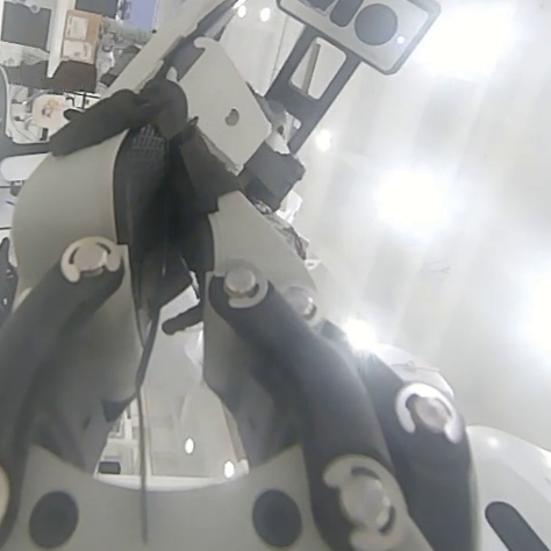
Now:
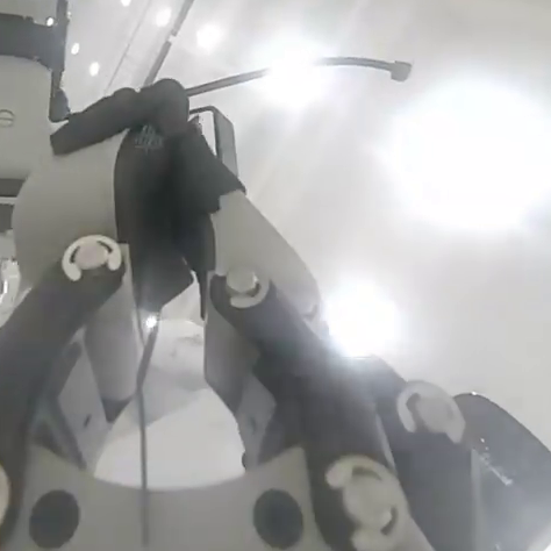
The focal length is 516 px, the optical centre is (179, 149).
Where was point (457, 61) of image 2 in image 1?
out of view
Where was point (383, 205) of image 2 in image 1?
out of view
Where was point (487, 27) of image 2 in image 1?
out of view
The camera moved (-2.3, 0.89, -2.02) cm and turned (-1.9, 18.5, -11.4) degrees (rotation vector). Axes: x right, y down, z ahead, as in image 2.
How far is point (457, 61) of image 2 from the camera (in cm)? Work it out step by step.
Match in image 1: out of view, so can't triangulate
Depth by eye ~ 443.0 cm
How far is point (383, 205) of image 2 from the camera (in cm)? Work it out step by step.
Match in image 1: out of view, so can't triangulate
Depth by eye ~ 448.2 cm
